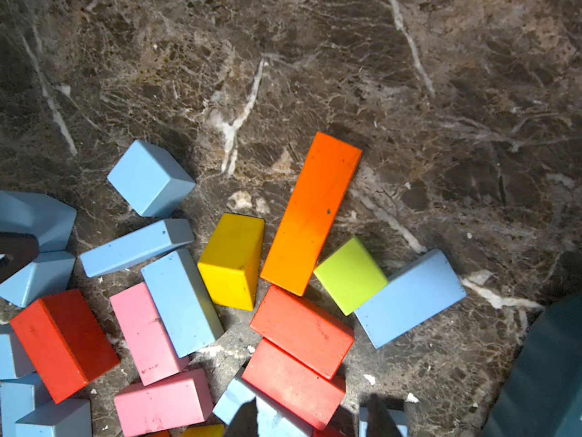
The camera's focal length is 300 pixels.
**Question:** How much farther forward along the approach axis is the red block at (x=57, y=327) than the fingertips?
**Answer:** ~8.6 centimeters

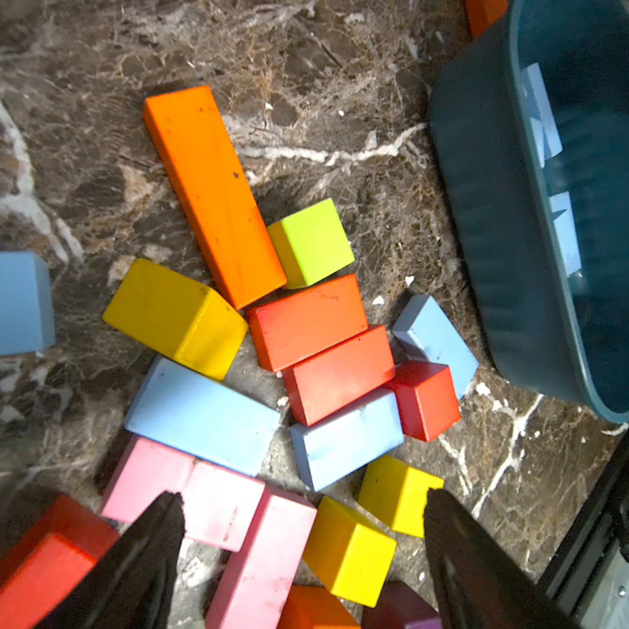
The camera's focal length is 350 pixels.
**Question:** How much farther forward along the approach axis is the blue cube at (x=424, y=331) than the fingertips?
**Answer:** ~11.6 centimeters

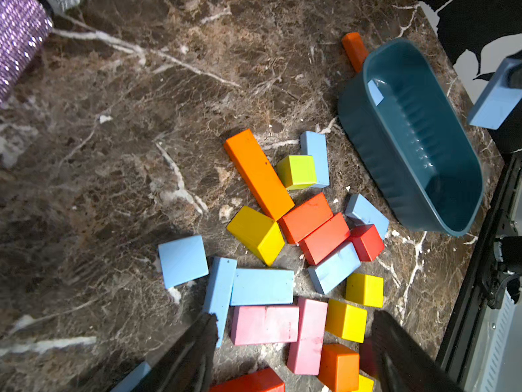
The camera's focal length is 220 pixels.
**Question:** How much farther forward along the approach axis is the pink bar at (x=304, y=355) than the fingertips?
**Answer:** ~6.0 centimeters

